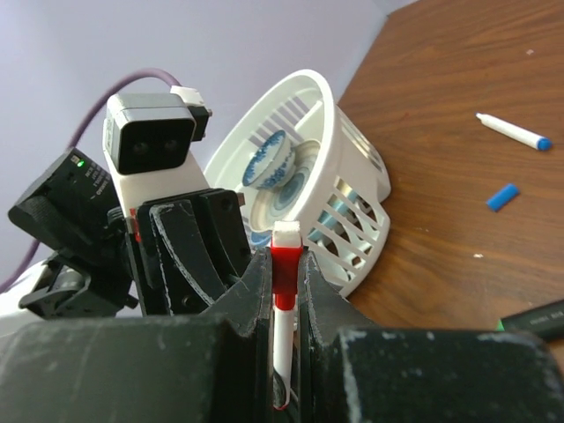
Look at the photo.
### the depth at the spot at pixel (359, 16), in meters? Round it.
0.78 meters.

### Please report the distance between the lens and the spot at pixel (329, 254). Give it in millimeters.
393 millimeters.

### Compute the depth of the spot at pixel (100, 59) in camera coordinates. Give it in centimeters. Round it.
59 centimeters.

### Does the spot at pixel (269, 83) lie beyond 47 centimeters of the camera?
Yes.

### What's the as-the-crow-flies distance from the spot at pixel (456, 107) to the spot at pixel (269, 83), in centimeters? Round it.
39 centimeters.

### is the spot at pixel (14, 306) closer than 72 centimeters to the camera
Yes.

